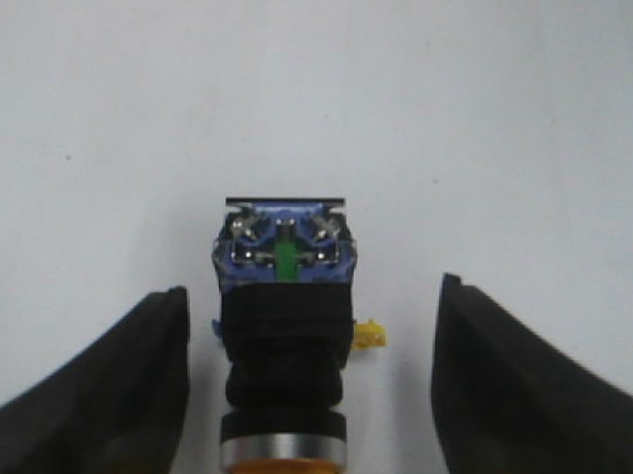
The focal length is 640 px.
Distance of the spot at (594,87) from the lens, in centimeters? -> 22.8
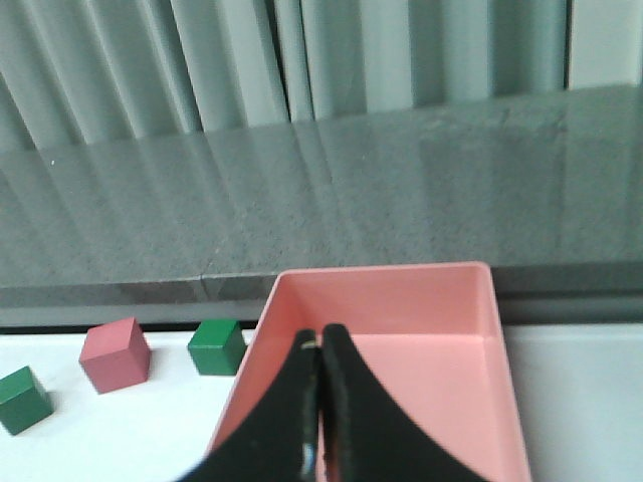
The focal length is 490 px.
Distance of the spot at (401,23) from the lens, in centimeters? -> 103.9
